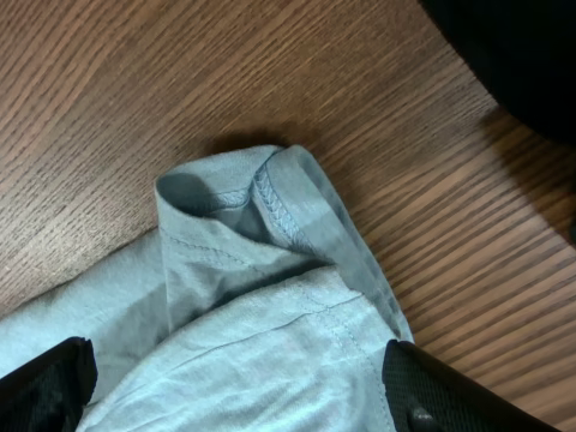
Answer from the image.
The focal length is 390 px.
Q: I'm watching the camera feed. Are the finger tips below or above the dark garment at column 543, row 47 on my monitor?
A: below
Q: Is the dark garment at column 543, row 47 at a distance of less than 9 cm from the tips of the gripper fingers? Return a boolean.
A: false
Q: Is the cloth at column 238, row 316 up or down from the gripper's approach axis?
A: down
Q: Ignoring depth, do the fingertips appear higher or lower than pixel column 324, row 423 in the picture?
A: higher
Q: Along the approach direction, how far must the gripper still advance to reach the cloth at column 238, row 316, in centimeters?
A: 6.3 cm
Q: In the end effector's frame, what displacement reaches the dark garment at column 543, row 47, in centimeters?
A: right 9.8 cm / up 6.9 cm / forward 6.5 cm
